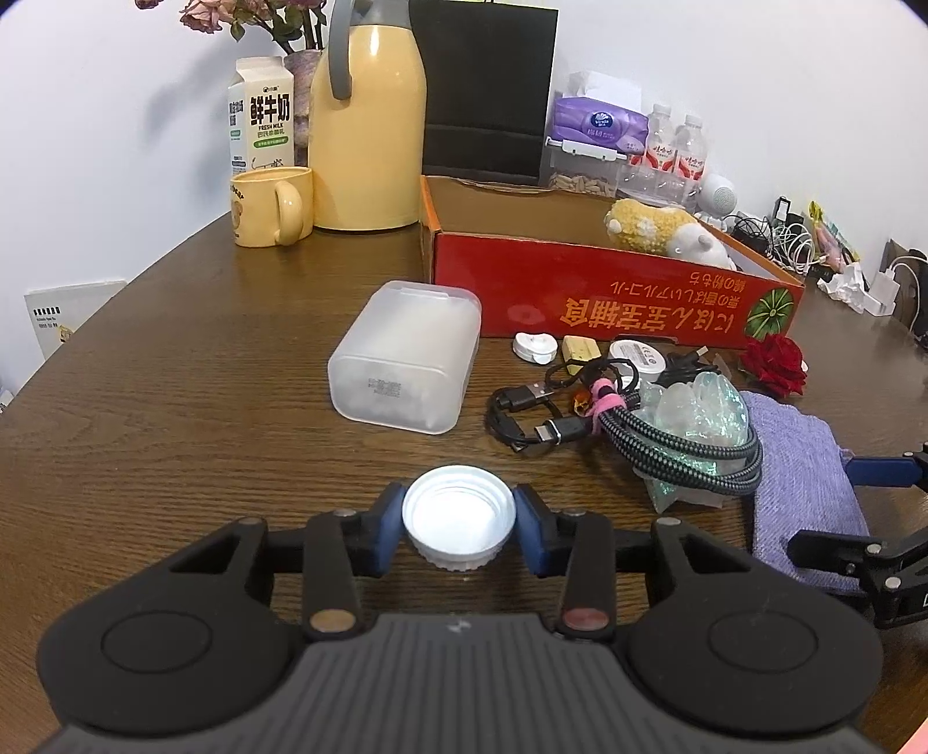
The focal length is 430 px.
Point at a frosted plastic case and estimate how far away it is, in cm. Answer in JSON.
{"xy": [406, 354], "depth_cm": 19.3}
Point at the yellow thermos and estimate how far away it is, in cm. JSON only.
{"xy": [369, 128], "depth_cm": 39.7}
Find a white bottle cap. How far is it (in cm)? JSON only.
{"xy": [459, 517], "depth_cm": 14.1}
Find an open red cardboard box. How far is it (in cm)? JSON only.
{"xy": [609, 302], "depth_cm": 27.7}
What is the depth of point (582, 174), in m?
0.549
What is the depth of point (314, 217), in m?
0.461
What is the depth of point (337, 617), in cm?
6.0
